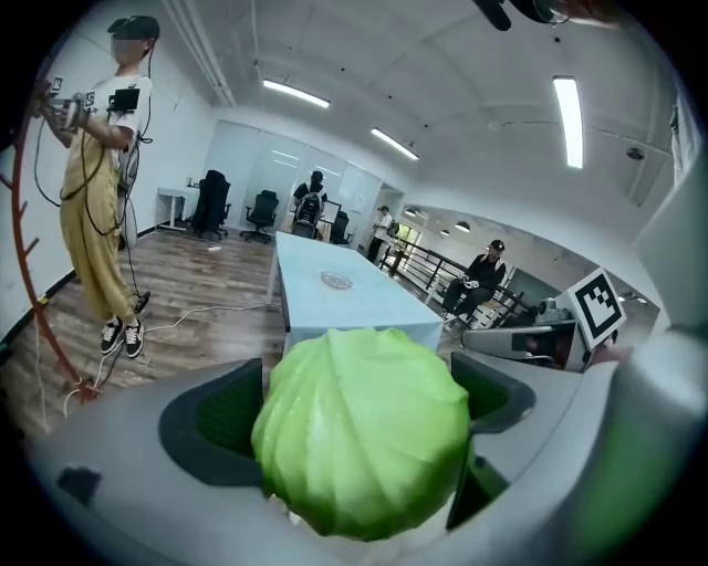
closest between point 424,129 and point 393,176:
point 424,129
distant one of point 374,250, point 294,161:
point 374,250
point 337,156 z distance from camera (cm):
365
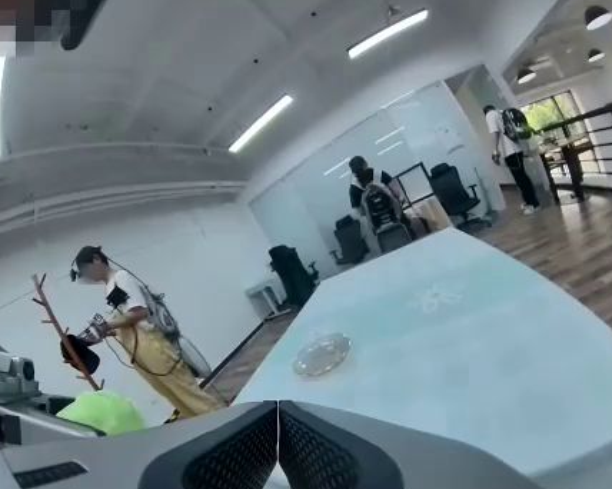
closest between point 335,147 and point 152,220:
point 152,220
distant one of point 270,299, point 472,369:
point 270,299
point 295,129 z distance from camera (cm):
415
